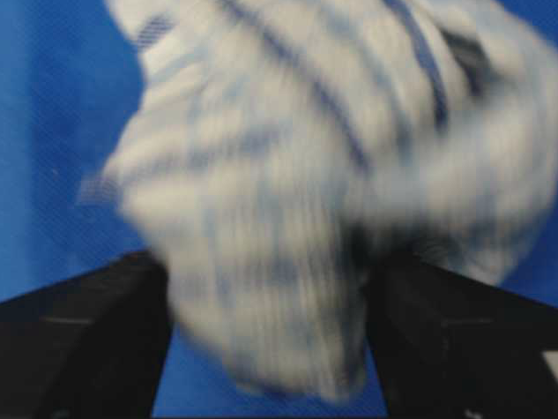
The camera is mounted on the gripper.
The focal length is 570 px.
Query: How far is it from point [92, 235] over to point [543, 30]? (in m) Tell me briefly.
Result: Straight line: 0.157 metres.
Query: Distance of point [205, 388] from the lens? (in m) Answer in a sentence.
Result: Its depth is about 0.184 metres.
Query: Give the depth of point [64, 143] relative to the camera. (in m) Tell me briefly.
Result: Maybe 0.179 metres.
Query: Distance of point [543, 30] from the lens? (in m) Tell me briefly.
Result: Somewhere near 0.182 metres.
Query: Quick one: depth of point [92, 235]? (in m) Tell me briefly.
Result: Somewhere near 0.181 metres.
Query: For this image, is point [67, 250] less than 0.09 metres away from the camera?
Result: No.
